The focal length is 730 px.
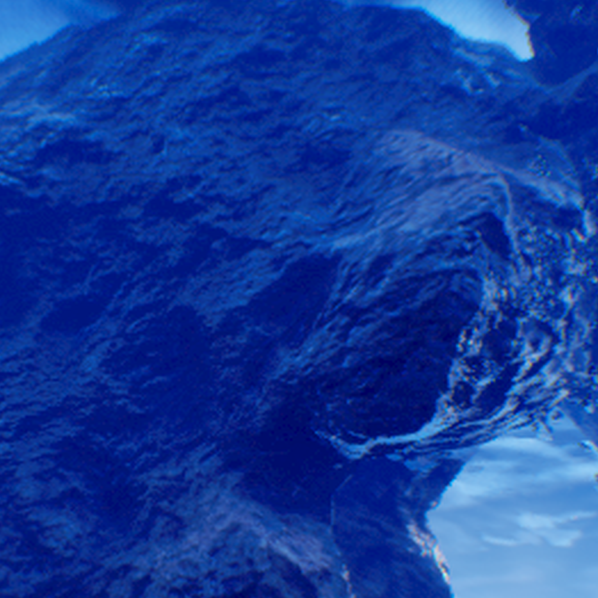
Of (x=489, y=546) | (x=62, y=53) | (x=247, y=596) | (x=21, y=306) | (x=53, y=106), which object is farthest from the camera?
(x=489, y=546)

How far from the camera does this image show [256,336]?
6380mm

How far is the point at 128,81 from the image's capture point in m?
7.65

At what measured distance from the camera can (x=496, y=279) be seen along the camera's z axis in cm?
568

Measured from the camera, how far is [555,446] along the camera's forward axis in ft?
52.2

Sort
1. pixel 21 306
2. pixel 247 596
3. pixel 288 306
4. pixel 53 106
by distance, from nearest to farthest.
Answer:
pixel 247 596 < pixel 288 306 < pixel 21 306 < pixel 53 106

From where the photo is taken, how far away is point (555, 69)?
804 cm

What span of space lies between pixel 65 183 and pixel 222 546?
13.0 feet

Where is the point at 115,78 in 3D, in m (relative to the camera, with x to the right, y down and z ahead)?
(-1.91, -2.19, 7.65)

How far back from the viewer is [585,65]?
7876 millimetres

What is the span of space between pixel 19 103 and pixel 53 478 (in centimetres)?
392

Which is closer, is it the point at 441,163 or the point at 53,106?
the point at 441,163

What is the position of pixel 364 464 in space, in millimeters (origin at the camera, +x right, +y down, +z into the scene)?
(629, 1715, 7484)

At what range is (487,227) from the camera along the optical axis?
19.1 ft

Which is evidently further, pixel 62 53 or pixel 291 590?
pixel 62 53

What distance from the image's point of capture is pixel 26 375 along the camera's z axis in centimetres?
661

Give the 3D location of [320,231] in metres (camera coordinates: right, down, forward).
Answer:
(0.14, -0.55, 6.77)

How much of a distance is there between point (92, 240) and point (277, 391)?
8.62 feet

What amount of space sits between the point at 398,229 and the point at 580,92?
2614 mm

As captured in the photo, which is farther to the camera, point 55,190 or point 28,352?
point 55,190

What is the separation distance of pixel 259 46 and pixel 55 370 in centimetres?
383

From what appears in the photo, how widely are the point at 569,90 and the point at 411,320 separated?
10.6 ft

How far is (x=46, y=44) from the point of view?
822cm
